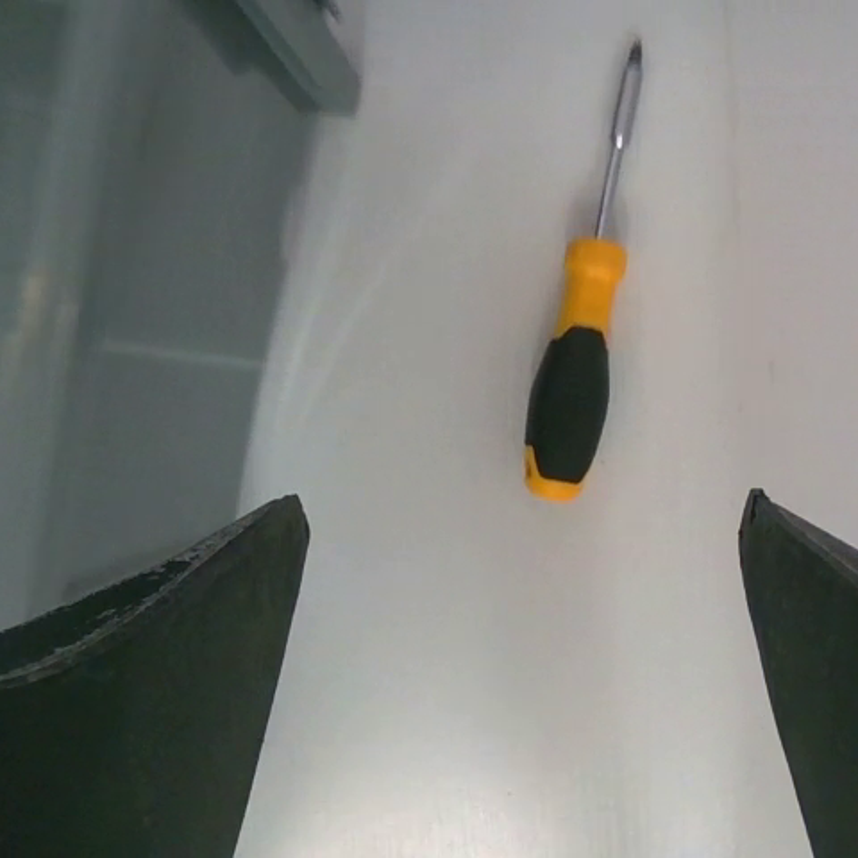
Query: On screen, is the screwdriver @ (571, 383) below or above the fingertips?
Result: above
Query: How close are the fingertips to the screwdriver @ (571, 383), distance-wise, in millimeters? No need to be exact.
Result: 161
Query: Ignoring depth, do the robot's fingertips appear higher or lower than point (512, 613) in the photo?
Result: higher
